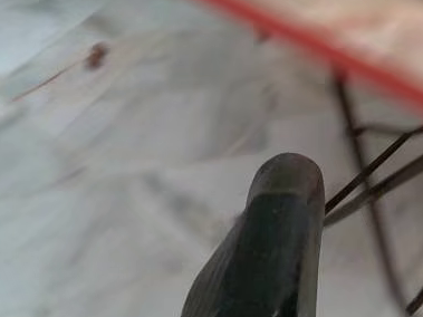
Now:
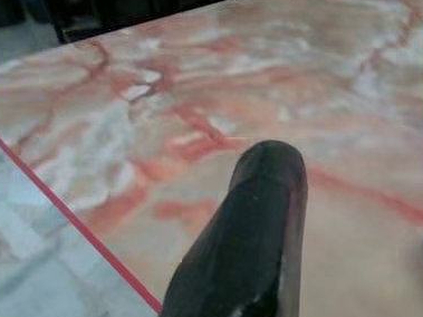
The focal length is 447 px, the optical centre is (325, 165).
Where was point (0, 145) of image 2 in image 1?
out of view
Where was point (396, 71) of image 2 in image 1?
out of view
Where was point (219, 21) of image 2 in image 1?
out of view
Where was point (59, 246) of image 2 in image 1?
[27, 109]
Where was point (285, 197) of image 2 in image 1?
on the gripper
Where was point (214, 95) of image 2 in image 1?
out of view
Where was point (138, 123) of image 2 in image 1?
out of view
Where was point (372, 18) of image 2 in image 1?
out of view
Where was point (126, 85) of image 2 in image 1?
out of view
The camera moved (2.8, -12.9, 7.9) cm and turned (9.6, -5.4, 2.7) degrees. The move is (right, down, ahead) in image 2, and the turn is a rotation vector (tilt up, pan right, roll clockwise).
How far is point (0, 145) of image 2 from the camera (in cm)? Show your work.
Match in image 1: out of view, so can't triangulate
Estimated depth ≈ 35.0 cm
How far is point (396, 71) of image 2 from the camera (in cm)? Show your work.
Match in image 1: out of view, so can't triangulate
Estimated depth ≈ 44.3 cm
